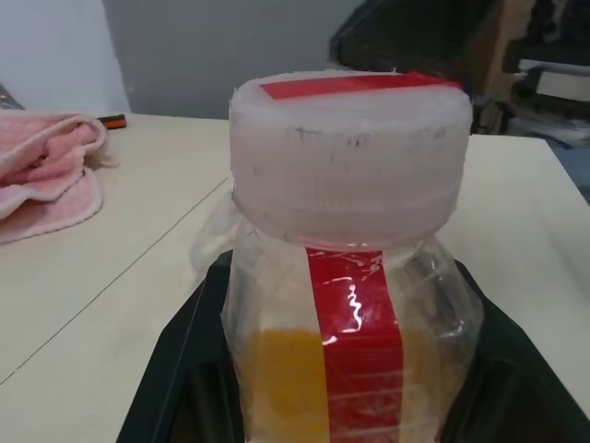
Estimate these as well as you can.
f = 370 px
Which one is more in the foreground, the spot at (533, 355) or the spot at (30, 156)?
spot at (533, 355)

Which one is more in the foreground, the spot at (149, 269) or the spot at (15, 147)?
spot at (149, 269)

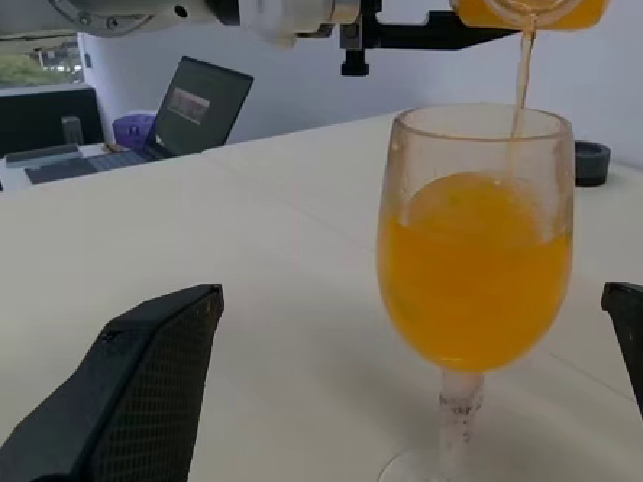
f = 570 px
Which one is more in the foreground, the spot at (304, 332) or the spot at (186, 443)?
spot at (186, 443)

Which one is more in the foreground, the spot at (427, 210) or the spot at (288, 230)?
spot at (427, 210)

